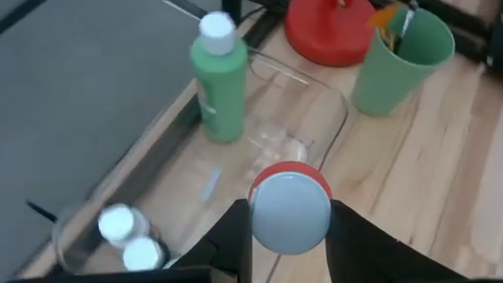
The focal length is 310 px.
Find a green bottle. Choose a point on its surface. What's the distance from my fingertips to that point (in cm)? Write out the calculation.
Where the fingertips would meet: pixel (300, 214), depth: about 11.0 cm
Green bottle: pixel (219, 52), depth: about 26.1 cm
Ahead = object depth - fingertip depth = 26.1 - 11.0 = 15.1 cm
Right of the fingertips: about -5.4 cm
Down from the fingertips: about -11.0 cm
Distance = sqrt(ahead^2 + right^2 + down^2) = sqrt(15.1^2 + (-5.4)^2 + (-11.0)^2) = 19.4 cm
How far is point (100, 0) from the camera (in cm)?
153.2
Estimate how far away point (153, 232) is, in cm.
29.1
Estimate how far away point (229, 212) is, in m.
0.091
